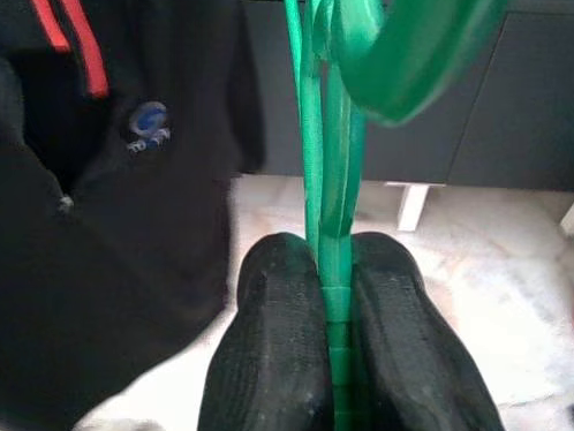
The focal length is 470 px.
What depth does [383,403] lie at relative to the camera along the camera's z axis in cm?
6.0

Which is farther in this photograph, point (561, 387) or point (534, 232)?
point (534, 232)

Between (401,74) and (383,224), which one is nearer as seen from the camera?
(401,74)

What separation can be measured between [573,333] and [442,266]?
0.905ft

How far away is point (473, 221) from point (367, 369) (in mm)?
1121

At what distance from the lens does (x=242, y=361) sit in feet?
0.200

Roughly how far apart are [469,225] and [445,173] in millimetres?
303

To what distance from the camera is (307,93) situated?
0.333ft

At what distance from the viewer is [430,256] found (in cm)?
103.0

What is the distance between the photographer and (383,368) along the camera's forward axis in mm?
61

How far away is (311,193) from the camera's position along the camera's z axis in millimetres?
92

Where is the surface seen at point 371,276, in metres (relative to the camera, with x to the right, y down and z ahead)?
(0.014, 0.010, 0.075)

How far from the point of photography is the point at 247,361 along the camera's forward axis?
6.1cm

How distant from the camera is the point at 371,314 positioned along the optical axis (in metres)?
0.069

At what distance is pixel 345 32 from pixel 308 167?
3.0 cm

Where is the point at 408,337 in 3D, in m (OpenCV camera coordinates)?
(0.017, 0.017, 0.064)

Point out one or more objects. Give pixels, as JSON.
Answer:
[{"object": "green plastic hanger", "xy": [329, 178]}]

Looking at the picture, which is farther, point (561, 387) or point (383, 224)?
point (383, 224)
